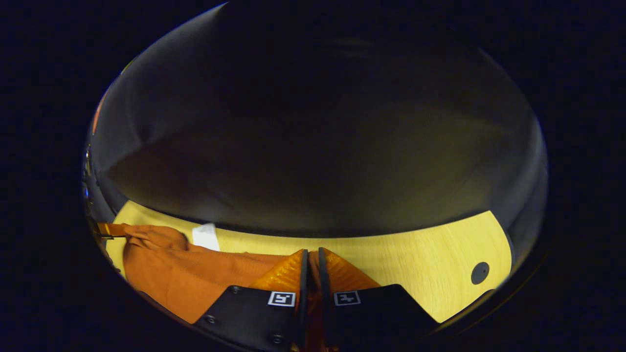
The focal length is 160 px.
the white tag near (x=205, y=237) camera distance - 22.1 cm.
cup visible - Nope.
